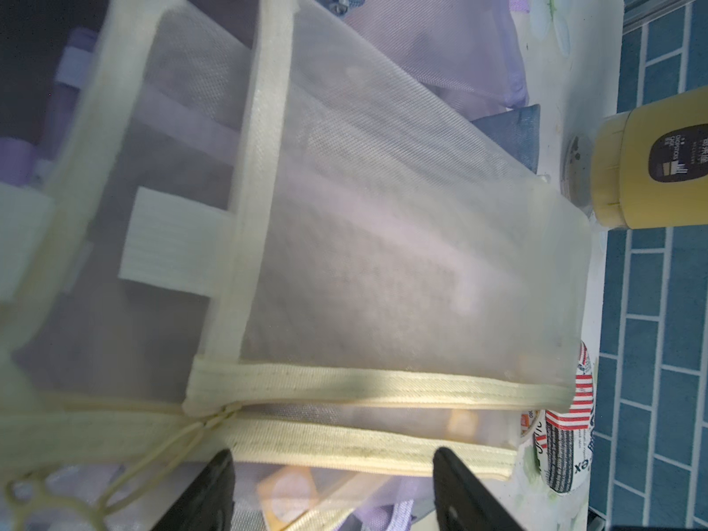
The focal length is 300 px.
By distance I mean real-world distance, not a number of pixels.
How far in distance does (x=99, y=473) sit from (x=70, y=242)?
2.61 inches

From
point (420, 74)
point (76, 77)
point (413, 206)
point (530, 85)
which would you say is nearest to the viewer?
point (76, 77)

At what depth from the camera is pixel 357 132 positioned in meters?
0.13

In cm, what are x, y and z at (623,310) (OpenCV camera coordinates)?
(41.8, 6.6, 48.6)

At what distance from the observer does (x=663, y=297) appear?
0.45 m

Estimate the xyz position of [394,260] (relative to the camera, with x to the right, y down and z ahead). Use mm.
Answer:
(18, -2, 139)

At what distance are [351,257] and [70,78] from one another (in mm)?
106

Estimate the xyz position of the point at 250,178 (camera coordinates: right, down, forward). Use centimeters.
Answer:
(-3.7, -2.9, 10.5)

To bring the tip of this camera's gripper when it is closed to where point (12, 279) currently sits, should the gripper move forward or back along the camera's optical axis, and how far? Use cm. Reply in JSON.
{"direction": "back", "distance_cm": 1.8}

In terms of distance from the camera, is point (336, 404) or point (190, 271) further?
point (336, 404)

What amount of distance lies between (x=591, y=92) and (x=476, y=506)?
1.493 feet

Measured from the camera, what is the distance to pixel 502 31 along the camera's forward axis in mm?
230

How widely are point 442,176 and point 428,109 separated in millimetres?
32

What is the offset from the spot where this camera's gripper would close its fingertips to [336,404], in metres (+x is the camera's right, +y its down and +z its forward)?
(-0.002, 0.001, 0.031)

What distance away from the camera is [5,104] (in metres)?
0.08

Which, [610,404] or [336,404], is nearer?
[336,404]

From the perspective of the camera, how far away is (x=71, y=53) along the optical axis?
0.287 feet

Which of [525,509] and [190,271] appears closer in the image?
[190,271]

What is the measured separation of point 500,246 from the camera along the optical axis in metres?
0.19

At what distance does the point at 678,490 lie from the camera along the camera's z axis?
44.1 cm

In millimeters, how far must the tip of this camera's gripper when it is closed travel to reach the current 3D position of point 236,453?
37

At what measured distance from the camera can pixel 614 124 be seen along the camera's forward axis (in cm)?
31.1

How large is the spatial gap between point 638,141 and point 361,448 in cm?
35.1

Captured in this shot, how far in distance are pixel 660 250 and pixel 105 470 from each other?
2.092ft

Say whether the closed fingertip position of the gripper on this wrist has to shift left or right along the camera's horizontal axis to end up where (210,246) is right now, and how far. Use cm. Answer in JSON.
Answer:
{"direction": "left", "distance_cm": 4.3}

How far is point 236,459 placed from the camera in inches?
3.89

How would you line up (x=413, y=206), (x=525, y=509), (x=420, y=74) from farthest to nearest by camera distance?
(x=525, y=509), (x=420, y=74), (x=413, y=206)
